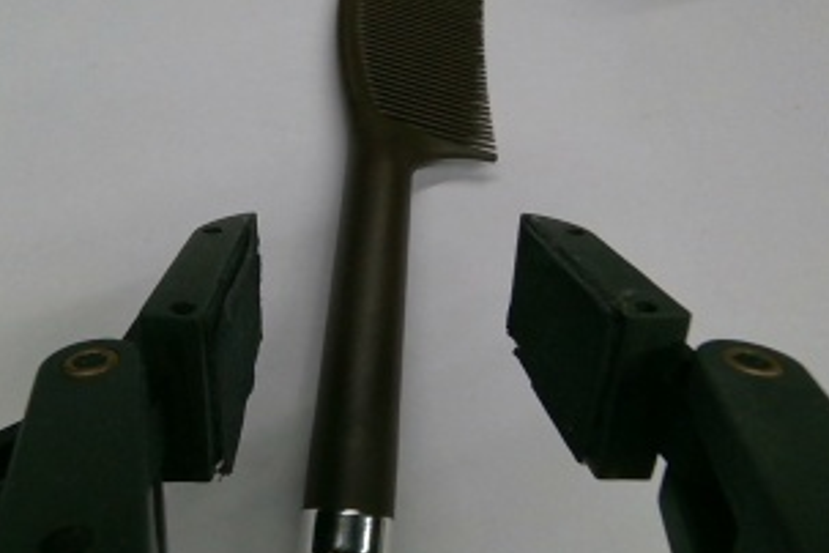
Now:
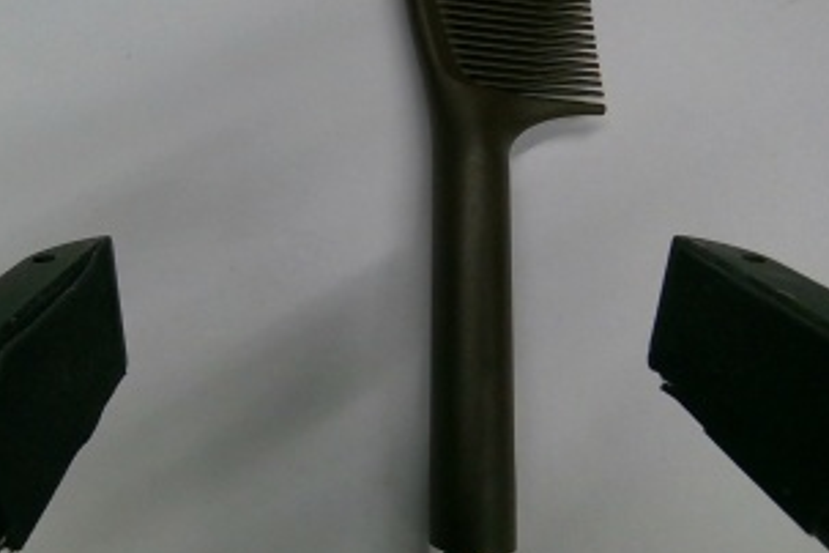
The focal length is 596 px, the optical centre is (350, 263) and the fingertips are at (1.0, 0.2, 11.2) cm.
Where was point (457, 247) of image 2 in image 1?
[359, 234]
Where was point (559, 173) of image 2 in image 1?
[459, 208]
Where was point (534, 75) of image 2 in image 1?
[439, 120]
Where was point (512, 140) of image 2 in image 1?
[418, 167]
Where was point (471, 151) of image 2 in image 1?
[381, 161]
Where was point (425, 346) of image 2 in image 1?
[322, 331]
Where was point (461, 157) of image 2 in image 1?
[371, 162]
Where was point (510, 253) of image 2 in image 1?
[408, 250]
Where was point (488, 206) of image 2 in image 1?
[390, 205]
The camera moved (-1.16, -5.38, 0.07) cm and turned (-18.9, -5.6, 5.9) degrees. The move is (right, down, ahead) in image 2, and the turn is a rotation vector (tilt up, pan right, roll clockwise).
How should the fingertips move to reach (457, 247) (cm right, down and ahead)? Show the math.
Same point in image 1: (359, 234)
Lens distortion: small
With the camera's turn undone = (359, 234) rotated by (18.9, 5.6, -5.9) degrees = (407, 21)
Parallax in y = 21 - 247 = -226 px
Pixels from centre = 21 - 263 = -242 px
Depth = (focal length * move down - pixels from centre * move ahead) / parallax = (596 * (-5.38) - (-242) * 0.07) / (-226) = (-3206.48 - (-16.94)) / (-226) = -3189.54 / (-226) = 14.1 cm
Right of the camera = (x - centre x) * depth / focal length = (457 - 350) * 14.1 / 596 = 2.5 cm
Down from the camera = (y - centre y) * depth / focal length = (247 - 263) * 14.1 / 596 = -0.4 cm
Offset = (right, down, depth) - fingertips = (2.5, -0.4, 14.1) - (1.0, 0.2, 11.2) = (1.5, -0.6, 2.9) cm
Between the fingers? no
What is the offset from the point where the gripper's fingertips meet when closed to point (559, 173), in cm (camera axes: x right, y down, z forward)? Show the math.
Same point in image 1: (459, 208)
Lens distortion: small
With the camera's turn undone = (459, 208) rotated by (18.9, 5.6, -5.9) degrees = (517, -25)
Parallax in y = -25 - 173 = -198 px
Pixels from centre = -25 - 263 = -288 px
Depth = (focal length * move down - pixels from centre * move ahead) / parallax = (596 * (-5.38) - (-288) * 0.07) / (-198) = (-3206.48 - (-20.16)) / (-198) = -3186.32 / (-198) = 16.1 cm
Right of the camera = (x - centre x) * depth / focal length = (559 - 350) * 16.1 / 596 = 5.6 cm
Down from the camera = (y - centre y) * depth / focal length = (173 - 263) * 16.1 / 596 = -2.4 cm
Offset = (right, down, depth) - fingertips = (5.6, -2.4, 16.1) - (1.0, 0.2, 11.2) = (4.6, -2.6, 4.9) cm
Between the fingers? no
